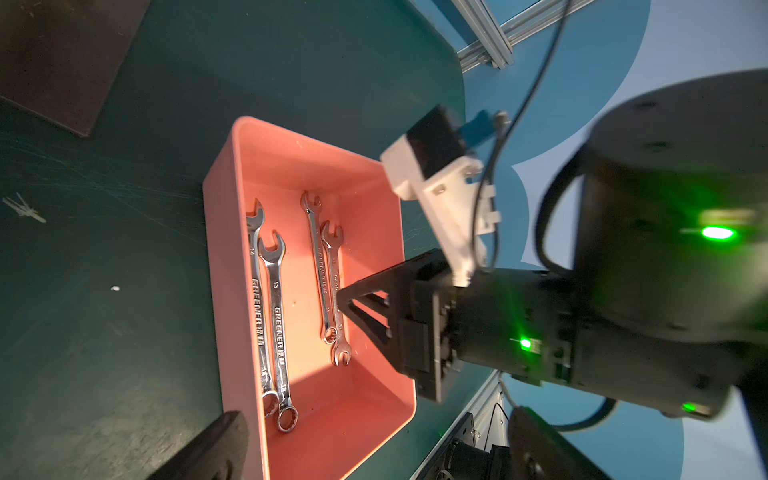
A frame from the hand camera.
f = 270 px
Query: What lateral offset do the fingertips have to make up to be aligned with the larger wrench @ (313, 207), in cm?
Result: left by 7.0 centimetres
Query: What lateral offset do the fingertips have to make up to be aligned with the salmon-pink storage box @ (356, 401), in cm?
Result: left by 2.6 centimetres
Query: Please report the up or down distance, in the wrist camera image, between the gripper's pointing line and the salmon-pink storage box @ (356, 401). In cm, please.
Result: down by 17.8 centimetres
